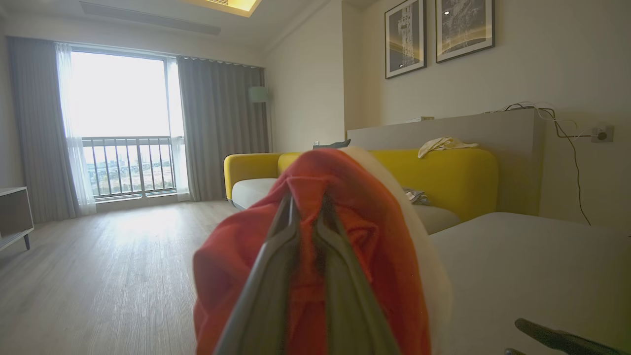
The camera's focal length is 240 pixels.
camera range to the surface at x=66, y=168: 2542 millimeters
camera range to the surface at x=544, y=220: 930 millimeters
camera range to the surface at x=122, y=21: 2713 millimeters
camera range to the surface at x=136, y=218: 2567 millimeters
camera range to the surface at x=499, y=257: 658 millimeters
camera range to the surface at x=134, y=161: 3099 millimeters
